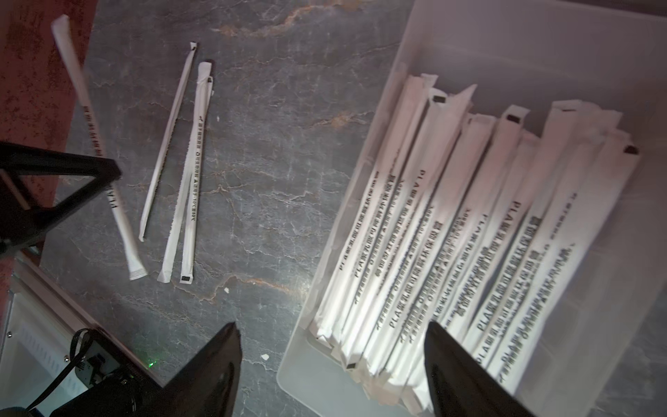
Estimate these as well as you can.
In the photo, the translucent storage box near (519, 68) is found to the right of the gripper.
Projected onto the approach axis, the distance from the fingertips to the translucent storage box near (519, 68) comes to 14.3 centimetres.
